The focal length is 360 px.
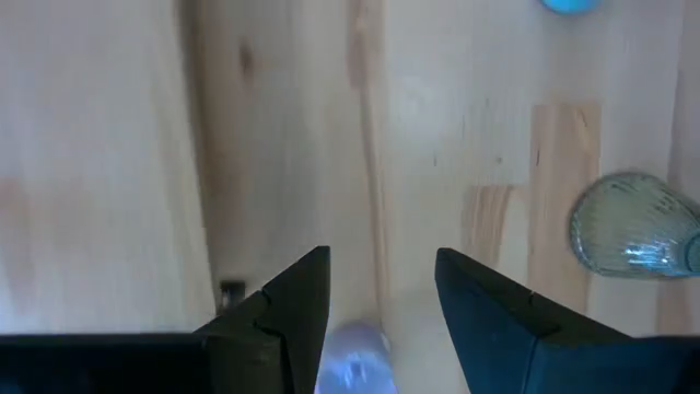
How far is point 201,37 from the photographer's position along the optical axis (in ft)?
0.686

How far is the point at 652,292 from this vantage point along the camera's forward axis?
9.28 inches

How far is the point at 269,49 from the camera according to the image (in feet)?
0.690

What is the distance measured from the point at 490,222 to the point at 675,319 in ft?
0.483

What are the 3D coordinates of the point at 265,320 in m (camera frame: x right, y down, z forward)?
(-0.015, 0.021, 0.062)

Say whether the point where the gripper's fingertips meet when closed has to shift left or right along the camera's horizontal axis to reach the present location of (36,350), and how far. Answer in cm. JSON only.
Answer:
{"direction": "left", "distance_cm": 4.1}

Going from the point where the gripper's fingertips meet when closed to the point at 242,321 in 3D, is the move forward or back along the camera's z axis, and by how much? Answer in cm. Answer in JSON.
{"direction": "back", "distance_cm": 4.8}

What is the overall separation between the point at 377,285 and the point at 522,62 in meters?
0.165

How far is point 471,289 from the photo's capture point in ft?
0.267

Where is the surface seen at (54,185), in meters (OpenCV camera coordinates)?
(-0.154, -0.008, 0.180)

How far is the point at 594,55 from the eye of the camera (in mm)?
209

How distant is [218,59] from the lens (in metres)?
0.211

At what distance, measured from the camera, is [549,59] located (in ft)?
0.689

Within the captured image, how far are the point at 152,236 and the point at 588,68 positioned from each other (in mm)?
267

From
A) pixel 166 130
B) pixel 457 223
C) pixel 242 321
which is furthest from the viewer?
pixel 457 223

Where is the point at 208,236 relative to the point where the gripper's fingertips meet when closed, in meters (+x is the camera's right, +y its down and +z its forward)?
(-0.087, 0.000, 0.078)

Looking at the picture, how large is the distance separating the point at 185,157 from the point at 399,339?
0.585 ft

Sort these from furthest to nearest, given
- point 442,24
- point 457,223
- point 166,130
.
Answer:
point 457,223, point 442,24, point 166,130

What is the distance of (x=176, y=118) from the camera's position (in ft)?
0.571

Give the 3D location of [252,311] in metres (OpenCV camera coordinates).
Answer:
(-0.019, 0.020, 0.065)

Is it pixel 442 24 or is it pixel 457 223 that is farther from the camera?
pixel 457 223

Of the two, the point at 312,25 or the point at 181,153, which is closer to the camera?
the point at 181,153

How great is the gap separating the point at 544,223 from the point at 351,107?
0.144 meters

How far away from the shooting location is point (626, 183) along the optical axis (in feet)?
0.729

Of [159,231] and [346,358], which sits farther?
[346,358]

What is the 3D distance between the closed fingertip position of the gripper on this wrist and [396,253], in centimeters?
12.5

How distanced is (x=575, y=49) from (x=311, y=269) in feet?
0.711
